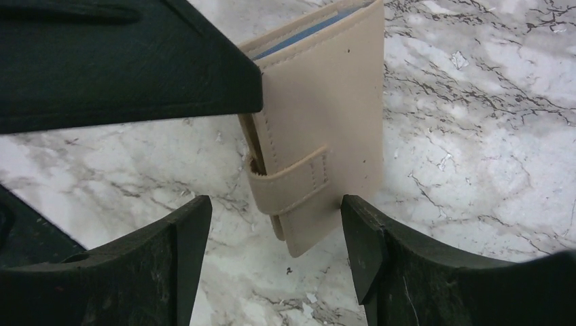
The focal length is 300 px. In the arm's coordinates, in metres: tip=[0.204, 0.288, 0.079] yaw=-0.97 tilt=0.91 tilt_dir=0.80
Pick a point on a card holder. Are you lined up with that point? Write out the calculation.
Card holder: pixel (312, 134)
Where the gripper would land if lowered straight down: (276, 201)
Gap right in the image ≈ 0.023 m
Gap up in the image ≈ 0.030 m
Image right, in the arm's axes = (cos(yaw), sin(yaw)) = (cos(-0.97), sin(-0.97)) = (0.565, -0.825)
Image up, in the arm's axes = (-sin(yaw), cos(yaw)) = (0.825, 0.565)
Move = gap right × image right + gap up × image up = 0.023 × (0.565, -0.825) + 0.030 × (0.825, 0.565) = (0.038, -0.002) m
Goal = tip + move = (0.204, 0.288) + (0.038, -0.002) = (0.242, 0.286) m
Length of the move = √(0.038² + (-0.002)²) = 0.038 m
Lined up (within 0.02 m)? 0.038 ≥ 0.02, so no
